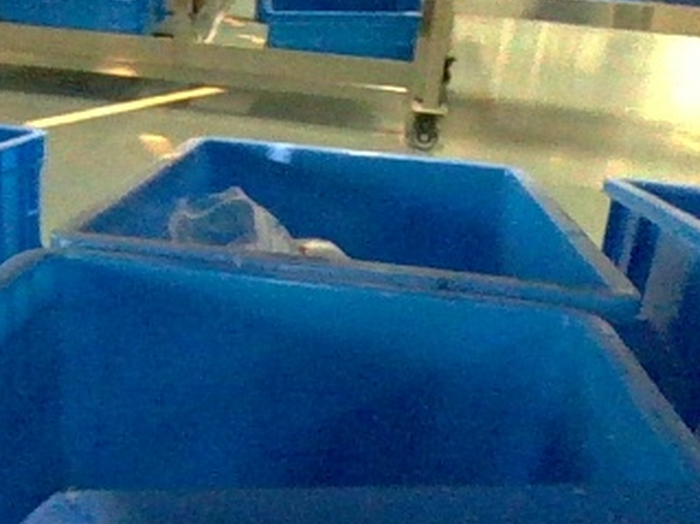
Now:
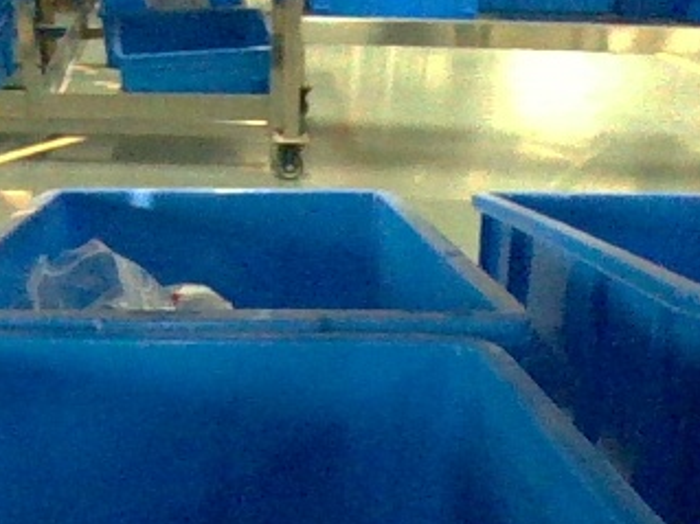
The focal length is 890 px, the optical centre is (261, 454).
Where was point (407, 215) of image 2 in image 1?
[535, 194]
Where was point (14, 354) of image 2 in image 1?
[161, 279]
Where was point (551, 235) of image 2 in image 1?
[678, 227]
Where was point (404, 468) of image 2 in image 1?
[501, 423]
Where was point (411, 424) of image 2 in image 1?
[512, 383]
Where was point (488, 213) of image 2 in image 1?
[618, 200]
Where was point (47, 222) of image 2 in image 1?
[190, 167]
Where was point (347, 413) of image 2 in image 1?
[454, 366]
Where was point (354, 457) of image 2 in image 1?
[455, 408]
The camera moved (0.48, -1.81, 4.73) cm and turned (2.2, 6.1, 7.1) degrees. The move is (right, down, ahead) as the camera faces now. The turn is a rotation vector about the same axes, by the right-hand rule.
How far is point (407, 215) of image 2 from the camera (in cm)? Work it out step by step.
Same point in image 1: (535, 194)
Lens distortion: small
Without the rotation = (535, 194) rotated by (-2.2, -6.1, -7.1) degrees = (401, 212)
Shift in x = 401 - 407 = -6 px, too small to triangulate
Depth ≈ 76.5 cm
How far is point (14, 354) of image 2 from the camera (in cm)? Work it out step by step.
Same point in image 1: (161, 279)
Lens distortion: small
Without the rotation = (161, 279) rotated by (-2.2, -6.1, -7.1) degrees = (46, 331)
Shift in x = 46 - 14 = 32 px
Pixels from centre = 46 - 261 = -215 px
Depth = (focal length * move right - pixels from centre * move ahead) / shift = (890 * 0.48 - (-215) * 4.73) / 32 = (427.2 - (-1016.95)) / 32 = 1444.15 / 32 = 45.1 cm
